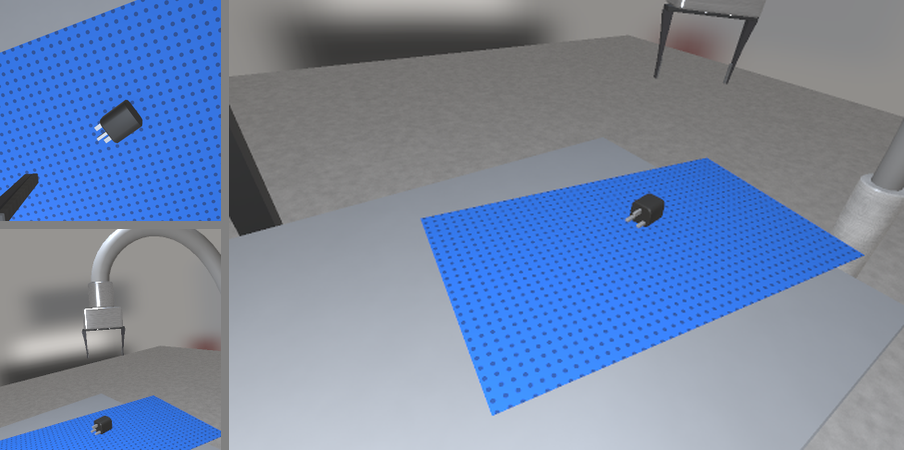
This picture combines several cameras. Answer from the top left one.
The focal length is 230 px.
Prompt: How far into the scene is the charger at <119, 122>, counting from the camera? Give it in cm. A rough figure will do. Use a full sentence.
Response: Along the camera's viewing axis, the charger at <119, 122> is 29 centimetres out.

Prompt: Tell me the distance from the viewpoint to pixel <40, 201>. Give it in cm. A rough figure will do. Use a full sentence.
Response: Seen from the camera, pixel <40, 201> lies at a depth of 38 centimetres.

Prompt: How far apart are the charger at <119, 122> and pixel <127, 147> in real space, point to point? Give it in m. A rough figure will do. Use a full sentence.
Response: The distance of the charger at <119, 122> from pixel <127, 147> is about 0.06 metres.

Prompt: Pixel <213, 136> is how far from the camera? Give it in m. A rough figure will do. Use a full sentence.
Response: From the lens, pixel <213, 136> is about 0.31 metres away.

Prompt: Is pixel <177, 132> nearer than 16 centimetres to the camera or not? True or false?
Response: False.

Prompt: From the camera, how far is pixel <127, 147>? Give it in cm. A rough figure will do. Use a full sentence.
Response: Pixel <127, 147> lies at roughly 34 centimetres from the camera.

